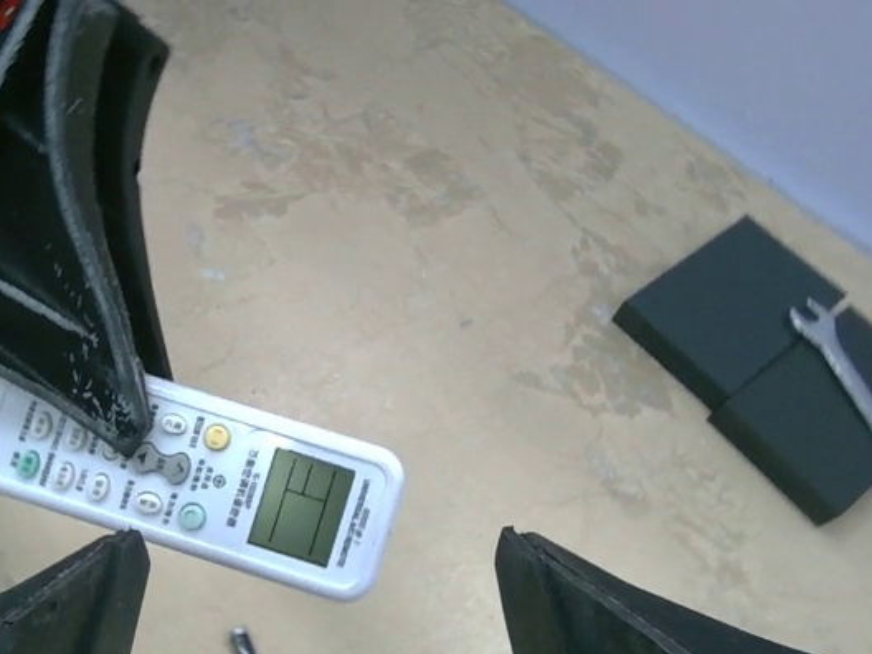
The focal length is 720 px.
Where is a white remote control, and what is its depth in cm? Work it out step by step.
Location: (246, 488)
Edge pixels: (165, 545), (211, 397)
Span in the image = sqrt((211 - 165)^2 + (545 - 397)^2) = 155 px
Actual span: about 4.7 cm
Depth = focal length * actual span / span in the image = 720 * 4.7 / 155 = 21.8 cm
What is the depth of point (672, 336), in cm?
51.6
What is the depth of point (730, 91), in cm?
65.4
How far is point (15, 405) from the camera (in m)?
0.220
